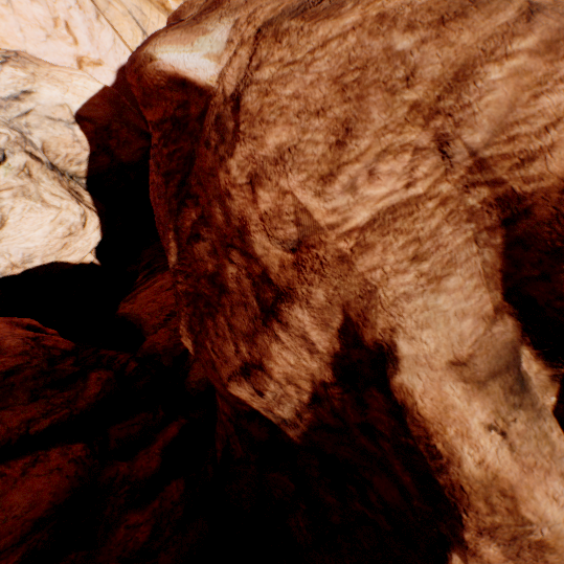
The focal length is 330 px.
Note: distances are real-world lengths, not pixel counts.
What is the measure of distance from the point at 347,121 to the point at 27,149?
1158cm

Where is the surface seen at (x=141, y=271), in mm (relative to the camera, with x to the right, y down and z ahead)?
(-6850, -495, 16370)

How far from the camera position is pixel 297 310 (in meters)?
4.91

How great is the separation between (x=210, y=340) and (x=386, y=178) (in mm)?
4548

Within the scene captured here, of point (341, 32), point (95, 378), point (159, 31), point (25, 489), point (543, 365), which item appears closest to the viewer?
point (543, 365)

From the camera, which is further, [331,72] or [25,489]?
[25,489]

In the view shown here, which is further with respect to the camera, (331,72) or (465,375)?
(331,72)

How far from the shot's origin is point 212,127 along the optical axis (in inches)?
201

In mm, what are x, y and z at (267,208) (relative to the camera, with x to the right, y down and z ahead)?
(-199, -1000, 4599)

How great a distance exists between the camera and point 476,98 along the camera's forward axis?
3.91 meters

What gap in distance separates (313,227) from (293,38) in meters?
2.63

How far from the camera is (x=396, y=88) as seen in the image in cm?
412

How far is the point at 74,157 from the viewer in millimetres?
12729

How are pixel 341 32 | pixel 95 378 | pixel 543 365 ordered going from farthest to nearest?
pixel 95 378 → pixel 341 32 → pixel 543 365

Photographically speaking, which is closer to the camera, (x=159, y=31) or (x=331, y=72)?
(x=331, y=72)

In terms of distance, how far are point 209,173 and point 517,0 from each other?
4483mm

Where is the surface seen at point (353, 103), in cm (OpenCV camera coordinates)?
(90, -226, 425)

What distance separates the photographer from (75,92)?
11.7 meters

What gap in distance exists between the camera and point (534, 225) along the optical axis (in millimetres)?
3749

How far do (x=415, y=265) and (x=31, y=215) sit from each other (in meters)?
12.6

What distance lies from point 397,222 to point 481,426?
2651mm

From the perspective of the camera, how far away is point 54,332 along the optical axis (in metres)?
10.5

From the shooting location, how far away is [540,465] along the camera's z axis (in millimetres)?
3888
